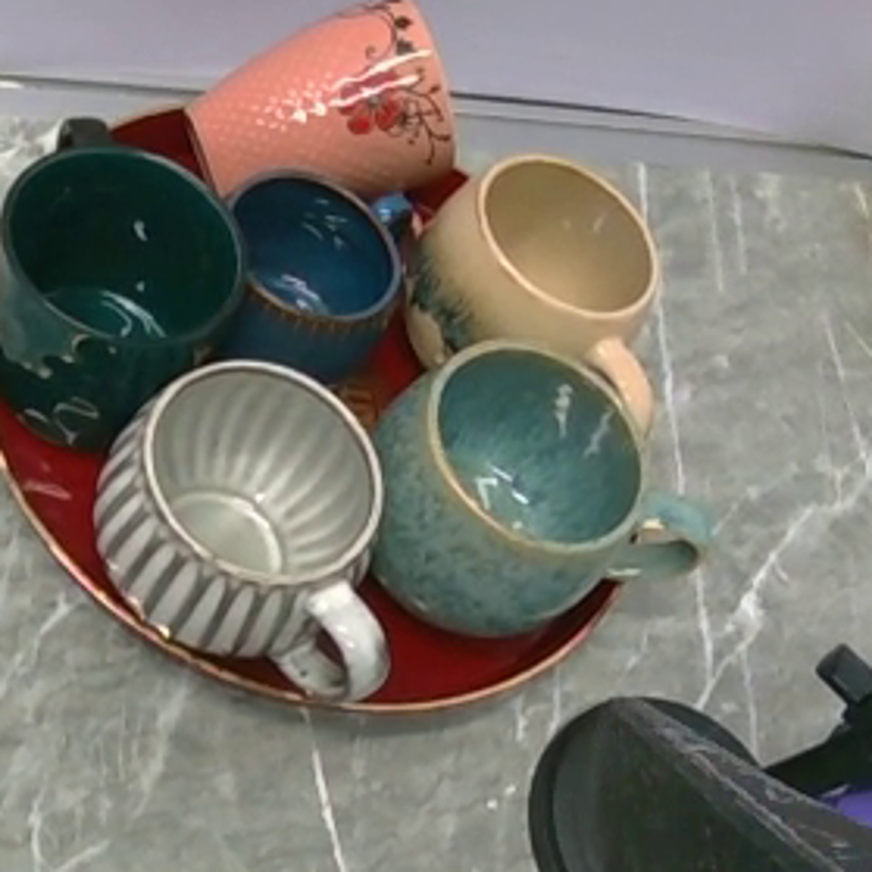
> How long is the pink cup seen at x=345, y=104 in reality?
A) 6 centimeters
B) 3 centimeters
C) 11 centimeters
C)
> Does the pink cup seen at x=345, y=104 measure less than 4 centimeters from side to side?
A) Yes
B) No
B)
> How far apart are the pink cup seen at x=345, y=104 and the red plate seen at x=442, y=673 in real space, point to point?
A) 249 centimeters
B) 24 centimeters
C) 52 centimeters
D) 114 centimeters
B)
> Estimate how far from the lens the red plate seen at x=442, y=673 is.
A) 83 centimeters
B) 49 centimeters
C) 141 centimeters
D) 240 centimeters
B)
